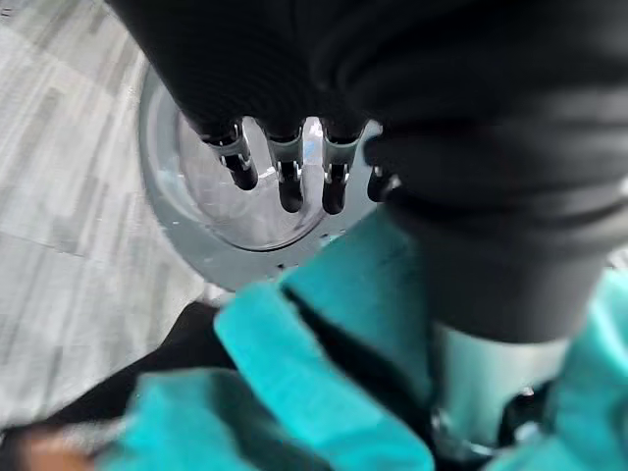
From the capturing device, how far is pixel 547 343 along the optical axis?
0.207 ft

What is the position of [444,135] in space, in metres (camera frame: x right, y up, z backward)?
(0.023, 0.021, -0.056)

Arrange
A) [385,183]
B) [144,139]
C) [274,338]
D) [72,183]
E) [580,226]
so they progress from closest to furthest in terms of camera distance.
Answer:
[580,226], [274,338], [385,183], [144,139], [72,183]

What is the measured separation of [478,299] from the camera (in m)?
0.06

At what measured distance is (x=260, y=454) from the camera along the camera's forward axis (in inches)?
3.03

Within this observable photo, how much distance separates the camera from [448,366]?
0.235 feet

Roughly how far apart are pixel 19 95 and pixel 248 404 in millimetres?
870

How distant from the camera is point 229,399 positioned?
8.4 centimetres

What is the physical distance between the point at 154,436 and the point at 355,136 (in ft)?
0.42

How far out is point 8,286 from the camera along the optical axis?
0.46m

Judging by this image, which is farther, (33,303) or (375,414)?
(33,303)

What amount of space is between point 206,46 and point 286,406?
0.287 ft

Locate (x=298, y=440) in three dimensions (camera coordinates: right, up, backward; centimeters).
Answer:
(-0.5, -4.5, -7.4)

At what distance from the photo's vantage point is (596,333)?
63 millimetres

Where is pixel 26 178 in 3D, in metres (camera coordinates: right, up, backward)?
(-0.530, 0.136, -0.547)

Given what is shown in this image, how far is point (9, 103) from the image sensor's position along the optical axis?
23.02 inches

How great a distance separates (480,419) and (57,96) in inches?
37.71

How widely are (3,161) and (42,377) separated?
0.39 meters

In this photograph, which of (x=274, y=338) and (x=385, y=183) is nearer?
(x=274, y=338)

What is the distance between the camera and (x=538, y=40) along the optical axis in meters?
0.04

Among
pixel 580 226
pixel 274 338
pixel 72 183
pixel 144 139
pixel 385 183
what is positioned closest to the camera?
pixel 580 226

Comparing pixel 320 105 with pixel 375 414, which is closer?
pixel 375 414

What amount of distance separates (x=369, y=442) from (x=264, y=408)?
0.03m
